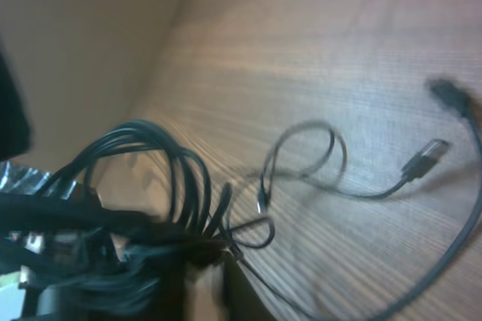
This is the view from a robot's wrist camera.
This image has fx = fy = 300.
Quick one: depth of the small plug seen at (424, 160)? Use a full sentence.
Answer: The small plug seen at (424, 160) sits 21.1 cm from the camera.
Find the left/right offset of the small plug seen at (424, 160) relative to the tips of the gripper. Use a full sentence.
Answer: I need to move sideways to line up with the small plug seen at (424, 160), and the move is 15.5 cm right.
